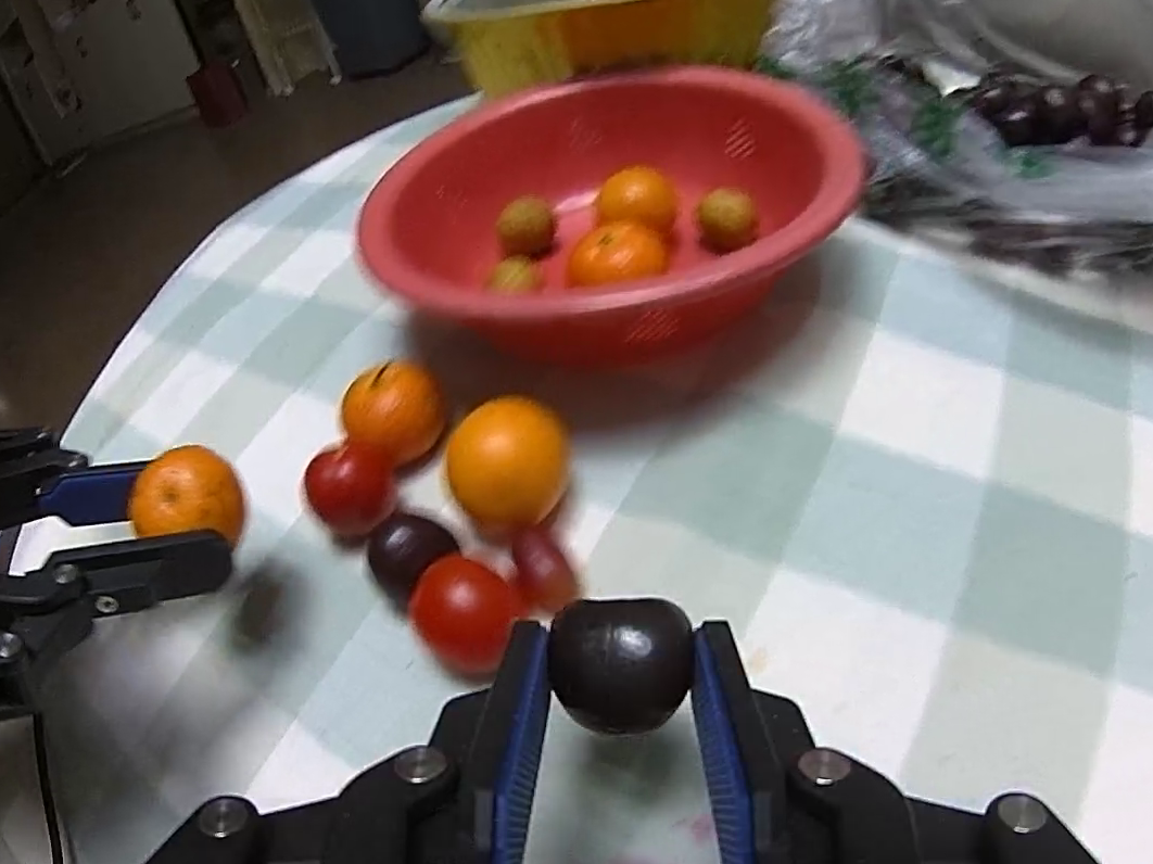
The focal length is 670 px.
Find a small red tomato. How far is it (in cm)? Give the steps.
Position in the image: (467, 609)
Edge pixels: (439, 658), (486, 566)
Apparent size = sqrt((486 - 439)**2 + (658 - 566)**2) = 103 px
True size ~ 2.7 cm
Depth = focal length * true size / apparent size = 670 * 2.7 / 103 = 17.6 cm
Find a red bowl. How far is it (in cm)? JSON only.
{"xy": [709, 128], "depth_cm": 28.4}
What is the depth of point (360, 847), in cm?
6.4
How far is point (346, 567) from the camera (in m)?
0.208
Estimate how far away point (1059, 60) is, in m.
0.262
